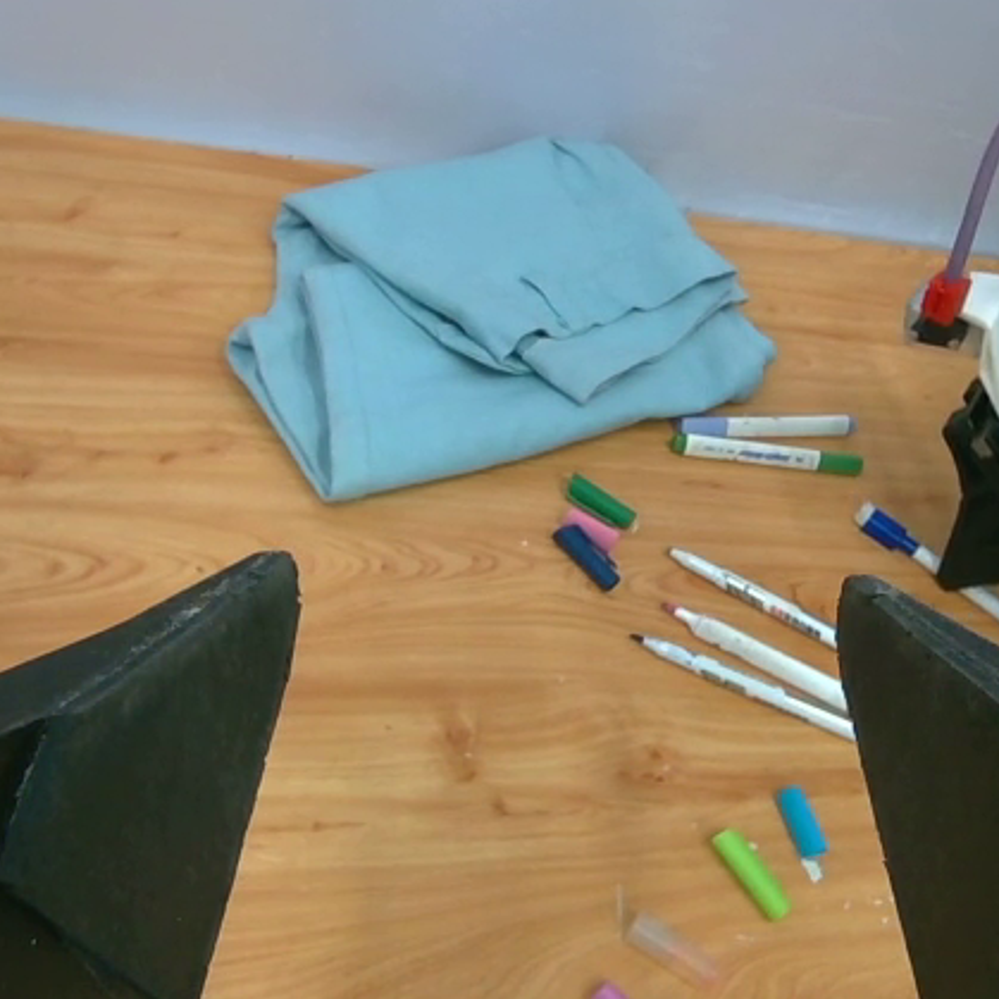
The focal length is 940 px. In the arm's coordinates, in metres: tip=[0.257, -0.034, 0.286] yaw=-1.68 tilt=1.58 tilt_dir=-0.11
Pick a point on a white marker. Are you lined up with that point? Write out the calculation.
White marker: at (673, 652)
Going straight down, the gripper lands at: (406, 975)
Gap right in the image ≈ 0.112 m
Gap up in the image ≈ 0.152 m
Image right, in the arm's axes = (cos(yaw), sin(yaw)) = (cos(-1.68), sin(-1.68)) = (-0.109, -0.994)
Image up, in the arm's axes = (-sin(yaw), cos(yaw)) = (0.994, -0.109)
Move = gap right × image right + gap up × image up = 0.112 × (-0.109, -0.994) + 0.152 × (0.994, -0.109) = (0.139, -0.128) m
Target = tip + move = (0.257, -0.034) + (0.139, -0.128) = (0.396, -0.162) m
Length of the move = √(0.139² + (-0.128)²) = 0.189 m
Lined up (within 0.02 m)? 0.189 ≥ 0.02, so no
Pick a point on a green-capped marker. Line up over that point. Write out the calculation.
Green-capped marker: at (730, 842)
Going straight down, the gripper lands at: (406, 975)
Gap right in the image ≈ 0.133 m
Gap up in the image ≈ 0.060 m
Image right, in the arm's axes = (cos(yaw), sin(yaw)) = (cos(-1.68), sin(-1.68)) = (-0.109, -0.994)
Image up, in the arm's axes = (-sin(yaw), cos(yaw)) = (0.994, -0.109)
Move = gap right × image right + gap up × image up = 0.133 × (-0.109, -0.994) + 0.060 × (0.994, -0.109) = (0.045, -0.139) m
Target = tip + move = (0.257, -0.034) + (0.045, -0.139) = (0.302, -0.173) m
Length of the move = √(0.045² + (-0.139)²) = 0.146 m
Lined up already (within 0.02 m)? 0.146 ≥ 0.02, so no
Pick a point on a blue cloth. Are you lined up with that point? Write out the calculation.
Blue cloth: at (513, 303)
Going straight down, the gripper lands at: (406, 975)
Gap right in the image ≈ 0.012 m
Gap up in the image ≈ 0.344 m
Image right, in the arm's axes = (cos(yaw), sin(yaw)) = (cos(-1.68), sin(-1.68)) = (-0.109, -0.994)
Image up, in the arm's axes = (-sin(yaw), cos(yaw)) = (0.994, -0.109)
Move = gap right × image right + gap up × image up = 0.012 × (-0.109, -0.994) + 0.344 × (0.994, -0.109) = (0.341, -0.049) m
Target = tip + move = (0.257, -0.034) + (0.341, -0.049) = (0.598, -0.083) m
Length of the move = √(0.341² + (-0.049)²) = 0.345 m
Lined up (within 0.02 m)? 0.345 ≥ 0.02, so no
